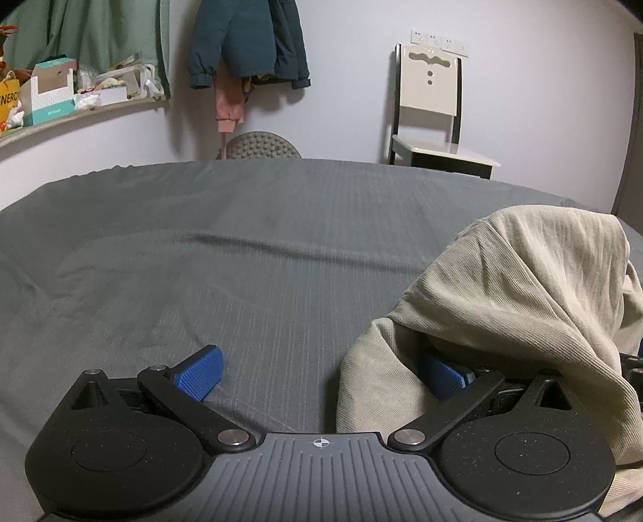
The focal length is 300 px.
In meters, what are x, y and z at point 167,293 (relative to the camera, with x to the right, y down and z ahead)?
(-0.103, 0.011, 0.186)

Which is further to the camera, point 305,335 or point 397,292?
point 397,292

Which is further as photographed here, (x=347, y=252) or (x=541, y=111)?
(x=541, y=111)

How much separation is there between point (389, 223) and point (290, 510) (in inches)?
10.79

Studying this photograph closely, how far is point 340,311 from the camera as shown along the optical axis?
0.18 metres

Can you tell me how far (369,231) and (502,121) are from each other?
1705mm

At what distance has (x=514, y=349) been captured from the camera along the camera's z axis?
9.6 centimetres

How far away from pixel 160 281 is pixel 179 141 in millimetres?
1325

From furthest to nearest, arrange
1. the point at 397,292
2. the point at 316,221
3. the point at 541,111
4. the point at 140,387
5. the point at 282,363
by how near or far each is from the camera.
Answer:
the point at 541,111, the point at 316,221, the point at 397,292, the point at 282,363, the point at 140,387

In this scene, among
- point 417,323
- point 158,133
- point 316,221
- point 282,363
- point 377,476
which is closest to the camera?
point 377,476

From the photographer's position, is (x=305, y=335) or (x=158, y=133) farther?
(x=158, y=133)

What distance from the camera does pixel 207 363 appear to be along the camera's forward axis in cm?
12.0

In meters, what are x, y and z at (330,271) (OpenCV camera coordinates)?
(0.008, -0.004, 0.216)

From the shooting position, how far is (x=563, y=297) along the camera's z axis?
10.0cm

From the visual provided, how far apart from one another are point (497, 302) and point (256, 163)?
43.0 centimetres

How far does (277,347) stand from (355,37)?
1.60 m

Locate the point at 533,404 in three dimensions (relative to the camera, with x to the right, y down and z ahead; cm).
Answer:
(6.1, 3.6, 6.4)

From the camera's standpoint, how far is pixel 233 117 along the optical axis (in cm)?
112.6

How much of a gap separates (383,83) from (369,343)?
1.58 meters

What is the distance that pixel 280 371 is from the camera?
14.4cm

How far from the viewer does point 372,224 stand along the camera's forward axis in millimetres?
285

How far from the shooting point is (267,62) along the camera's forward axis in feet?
3.19

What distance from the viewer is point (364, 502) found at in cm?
4.6
